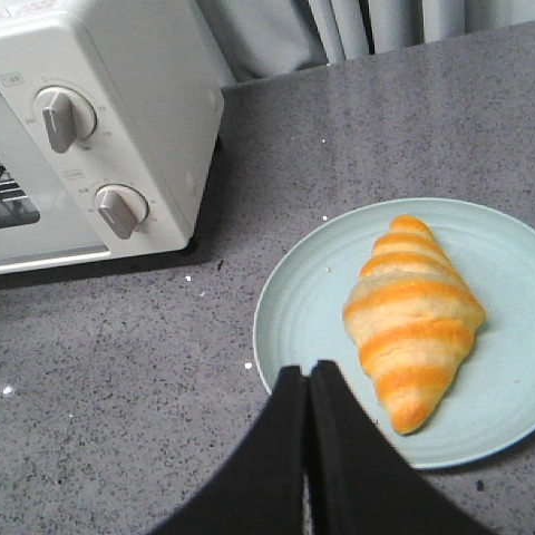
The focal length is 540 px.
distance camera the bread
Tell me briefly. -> Around 310 mm.
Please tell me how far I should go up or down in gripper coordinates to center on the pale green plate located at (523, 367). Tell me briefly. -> You'd move 101 mm down.
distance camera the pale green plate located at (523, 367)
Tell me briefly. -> Around 318 mm.
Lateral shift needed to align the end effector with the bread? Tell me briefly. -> About 59 mm right.
